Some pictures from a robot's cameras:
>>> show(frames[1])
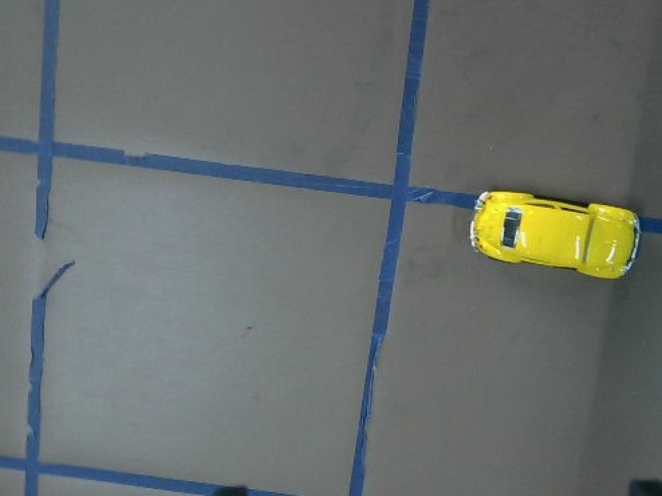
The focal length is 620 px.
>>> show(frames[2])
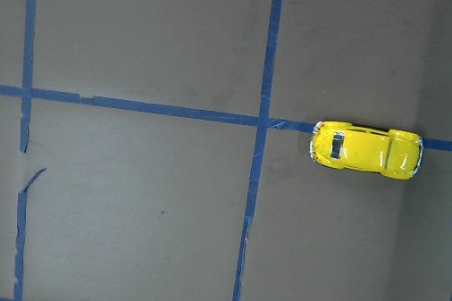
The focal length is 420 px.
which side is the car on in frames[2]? Right.
